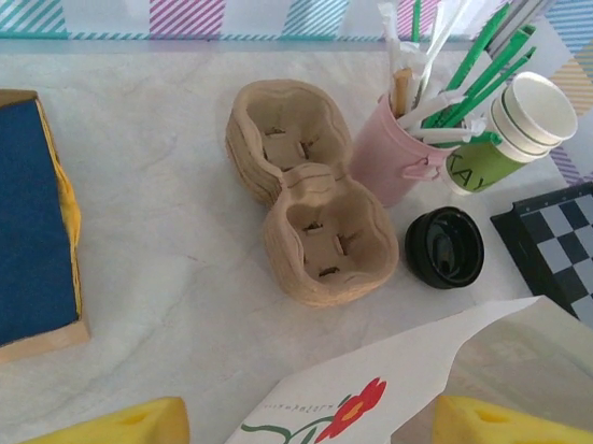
Q1. Of the loose black lid @ (x=445, y=248) and the blue book @ (x=12, y=226), how many sit further left in the photo than the blue book @ (x=12, y=226): one or none? Answer in JSON.
A1. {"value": "none"}

Q2. If they were exactly equal in size, which would fill more of the frame: the blue book @ (x=12, y=226) or the loose black lid @ (x=445, y=248)? Answer in JSON.
A2. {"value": "the blue book"}

Q3. Which side of the frame should the arm head for if it wants to avoid the blue book @ (x=12, y=226): right or left? Answer in JSON.
A3. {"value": "right"}

